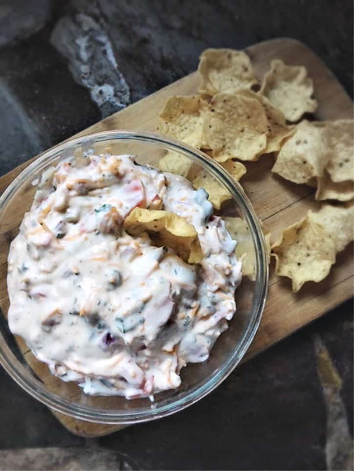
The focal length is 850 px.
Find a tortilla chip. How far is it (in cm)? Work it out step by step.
Position in the image: (303, 252)
Edge pixels: (293, 290), (310, 212)
Size in the image = sqrt((310 - 293)^2 + (290 - 212)^2) = 80 px
Real size ≈ 5.3 cm
Depth = focal length * real size / size in the image = 850 * 5.3 / 80 = 56.3 cm
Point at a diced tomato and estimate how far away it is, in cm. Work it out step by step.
Position in the image: (134, 195)
Edge pixels: (134, 179), (134, 207)
Size in the image = 207 - 179 = 28 px
Real size ≈ 1.6 cm
Depth = focal length * real size / size in the image = 850 * 1.6 / 28 = 48.6 cm
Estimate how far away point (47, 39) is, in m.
0.587
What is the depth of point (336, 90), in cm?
59.7
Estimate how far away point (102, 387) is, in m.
0.486
